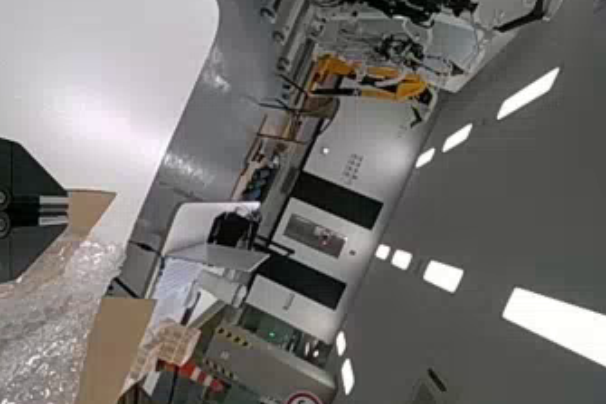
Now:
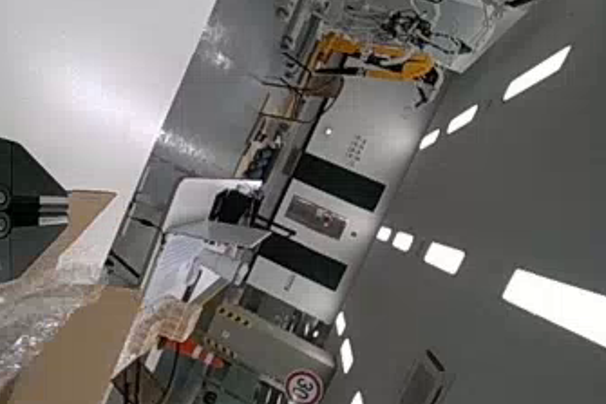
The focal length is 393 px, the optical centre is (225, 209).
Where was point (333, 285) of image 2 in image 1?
[333, 304]
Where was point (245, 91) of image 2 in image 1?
[242, 112]
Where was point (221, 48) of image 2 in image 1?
[219, 71]
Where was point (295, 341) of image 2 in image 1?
[295, 361]
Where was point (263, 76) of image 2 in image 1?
[260, 98]
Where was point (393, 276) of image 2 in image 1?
[393, 294]
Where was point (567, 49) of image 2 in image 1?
[555, 71]
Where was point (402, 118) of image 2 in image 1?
[397, 137]
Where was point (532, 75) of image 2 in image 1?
[524, 95]
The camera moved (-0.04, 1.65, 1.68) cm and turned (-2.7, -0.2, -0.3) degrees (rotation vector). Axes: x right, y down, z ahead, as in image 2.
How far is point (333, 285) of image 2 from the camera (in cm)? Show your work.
Same point in image 1: (333, 304)
Lens distortion: small
With the camera's turn undone = (333, 304) rotated by (2.7, 0.2, 0.3) degrees = (333, 285)
Shift in x = 333 - 333 = 0 px, too small to triangulate
Depth by eye: about 887.7 cm
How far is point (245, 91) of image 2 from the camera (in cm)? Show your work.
Same point in image 1: (242, 112)
Lens distortion: small
With the camera's turn undone = (242, 112) rotated by (2.7, 0.2, 0.3) degrees = (244, 92)
Shift in x = 244 - 245 = -1 px, too small to triangulate
Depth by eye: about 381.0 cm
